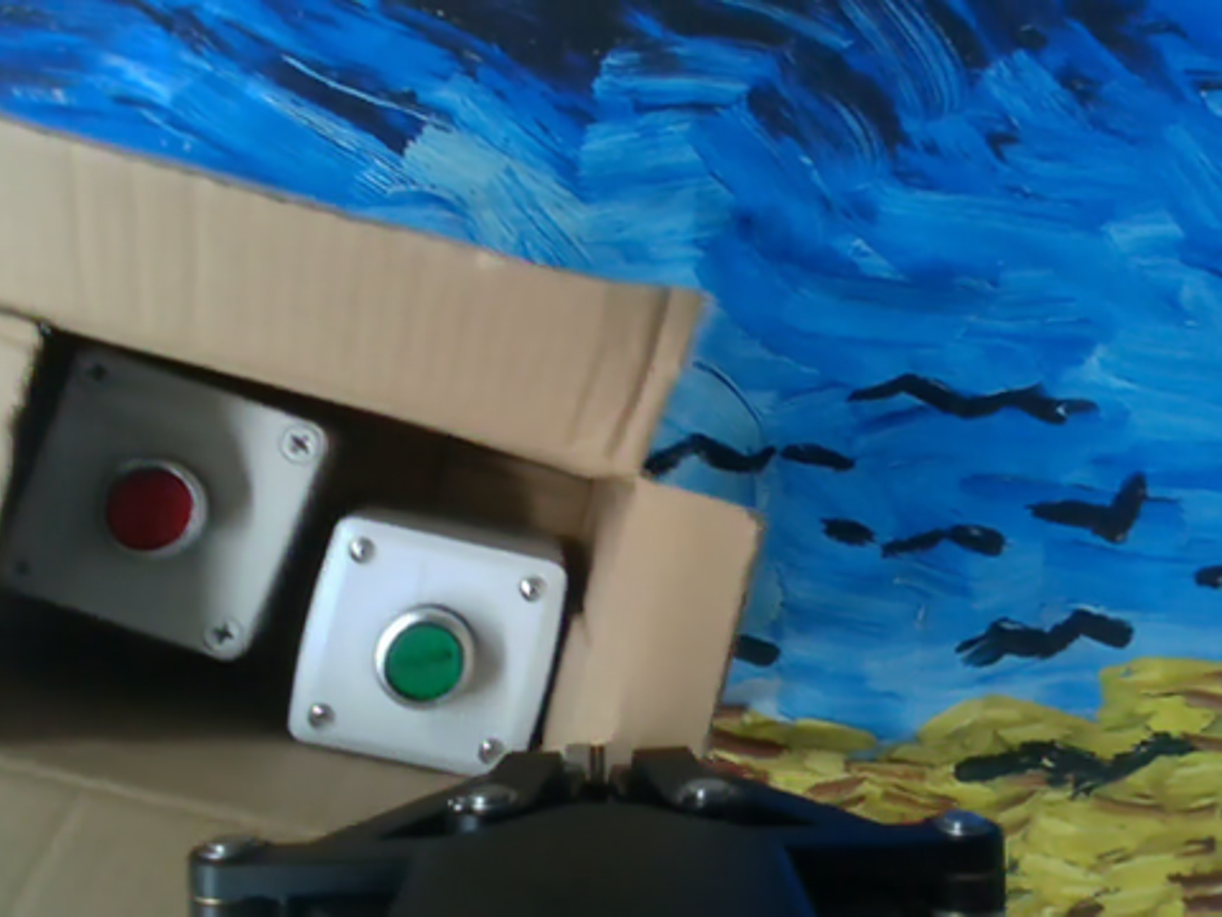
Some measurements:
compared to the green button at pixel (x=426, y=650), the box at pixel (x=19, y=765) is more to the left in this shot.
direction to move the red button at pixel (x=156, y=510) to reach the green button at pixel (x=426, y=650), left or right: right
The way the green button at pixel (x=426, y=650) must go, vertically in the frame, to land at the red button at pixel (x=156, y=510) is up.
Toward the box at pixel (x=19, y=765), the red button at pixel (x=156, y=510) must move in the image in this vertical direction: down.
